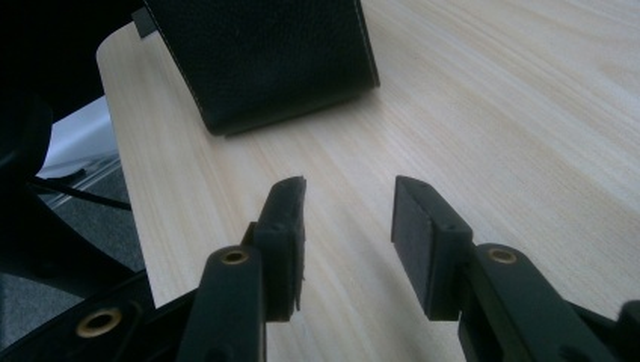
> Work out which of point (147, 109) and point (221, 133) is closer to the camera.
I'd say point (221, 133).
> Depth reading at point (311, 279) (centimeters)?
Close to 14.4 centimeters.
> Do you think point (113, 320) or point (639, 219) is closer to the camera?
Point (113, 320), I think.
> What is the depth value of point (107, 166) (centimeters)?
Maybe 131.1 centimeters.
